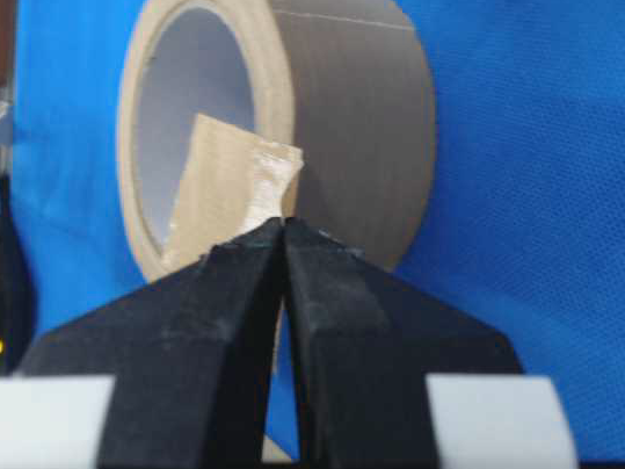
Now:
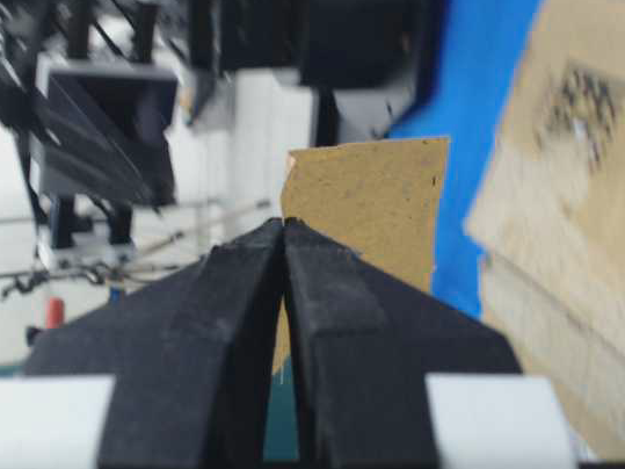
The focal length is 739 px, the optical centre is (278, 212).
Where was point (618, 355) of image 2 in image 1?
out of view
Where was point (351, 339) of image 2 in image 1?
on the gripper
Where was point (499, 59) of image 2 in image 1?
hidden
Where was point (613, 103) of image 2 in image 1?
out of view
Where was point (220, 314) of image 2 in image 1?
on the gripper
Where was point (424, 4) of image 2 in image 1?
[28, 308]
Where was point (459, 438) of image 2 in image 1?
on the gripper
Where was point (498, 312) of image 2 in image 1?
out of view
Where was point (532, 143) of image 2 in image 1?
out of view
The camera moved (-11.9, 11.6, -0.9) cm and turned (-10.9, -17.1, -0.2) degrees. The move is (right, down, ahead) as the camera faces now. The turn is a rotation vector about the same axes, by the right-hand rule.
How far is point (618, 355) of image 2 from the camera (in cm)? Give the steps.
Match in image 1: out of view, so can't triangulate
Depth by eye ≈ 22.1 cm
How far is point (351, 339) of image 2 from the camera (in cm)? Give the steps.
Match in image 1: it moves with the camera, so can't triangulate
Depth by eye ≈ 7.5 cm
